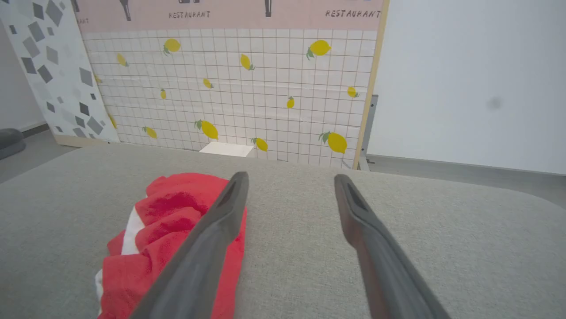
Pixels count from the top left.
The camera is separated from pixel x=165, y=243 by 18.6 cm.
The distance from the camera to pixel x=507, y=116 is 86.4 cm.
Between pixel x=520, y=62 and pixel x=56, y=282, the object deeper in the scene is pixel x=520, y=62.
Measured point to point, pixel x=507, y=116 and pixel x=400, y=153 are 43.1 cm apart.
Measured from the camera, the closer of pixel x=256, y=68 and pixel x=400, y=153 is pixel x=256, y=68.
Relative to the camera, pixel x=93, y=101 sits at a depth of 110.9 cm.
The direct distance between pixel x=520, y=62 and pixel x=165, y=243 works out to 123.2 cm.
